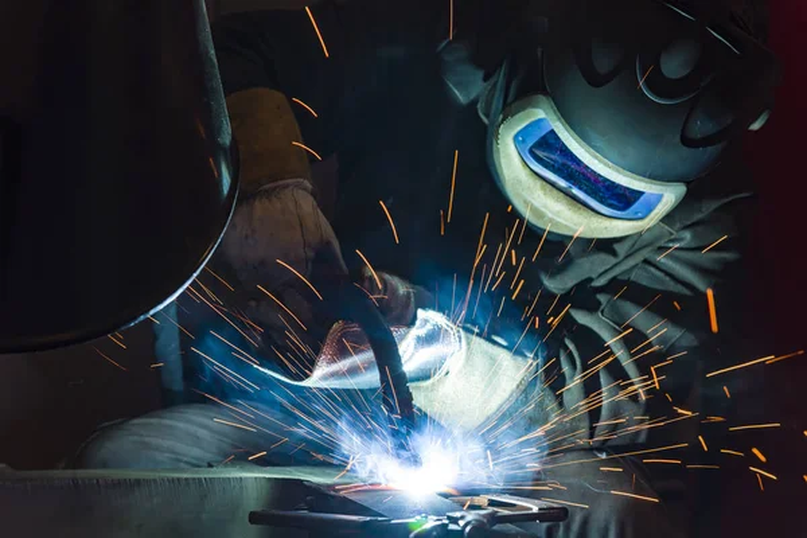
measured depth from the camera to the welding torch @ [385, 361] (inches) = 37.3
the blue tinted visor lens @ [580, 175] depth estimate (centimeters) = 113.6
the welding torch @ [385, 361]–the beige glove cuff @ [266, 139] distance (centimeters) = 26.7
